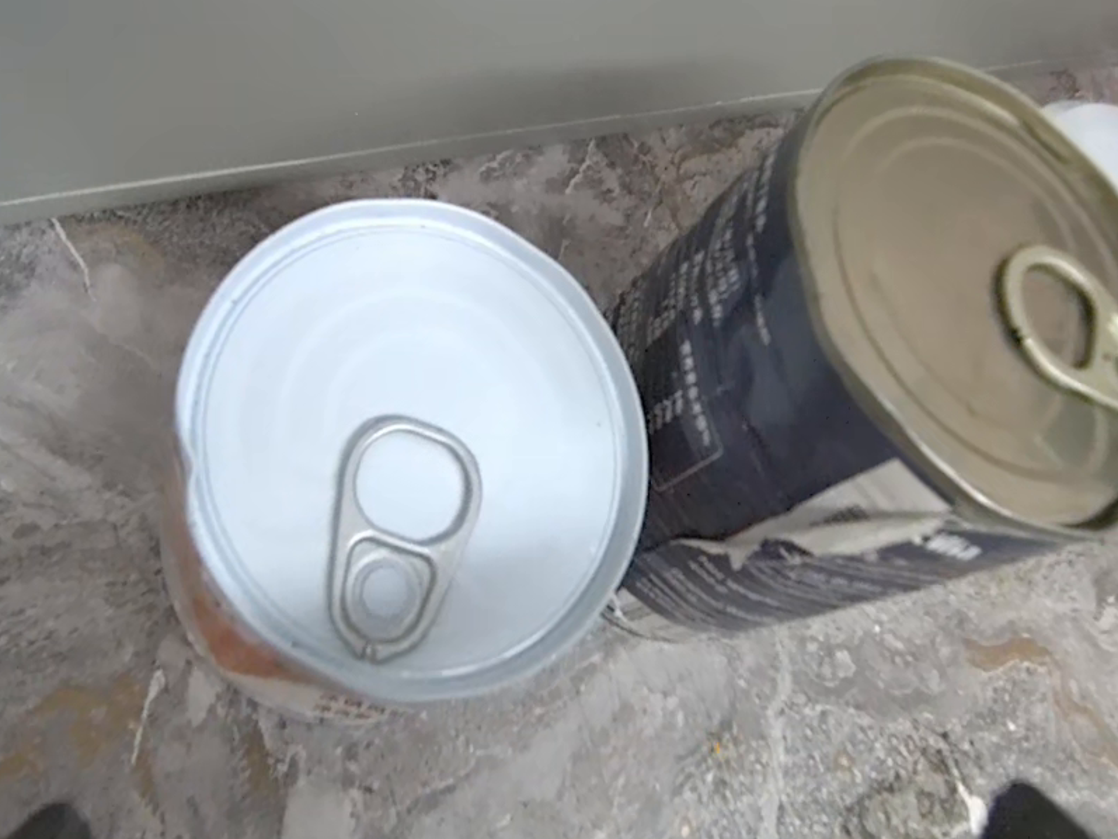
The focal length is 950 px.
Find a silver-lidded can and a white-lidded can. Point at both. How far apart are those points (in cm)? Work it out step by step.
Silver-lidded can: at (904, 337), depth ≈ 13.2 cm
White-lidded can: at (408, 495), depth ≈ 14.3 cm
Offset in the image plane ≈ 7.4 cm
Depth offset = 14.3 - 13.2 = 1.1 cm
Straight-line distance = √(offset in the image plane² + depth offset²) = √(7.4² + 1.1²) = 7.5 cm
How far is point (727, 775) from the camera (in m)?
0.209
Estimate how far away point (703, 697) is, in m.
0.213
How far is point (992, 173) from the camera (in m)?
0.153
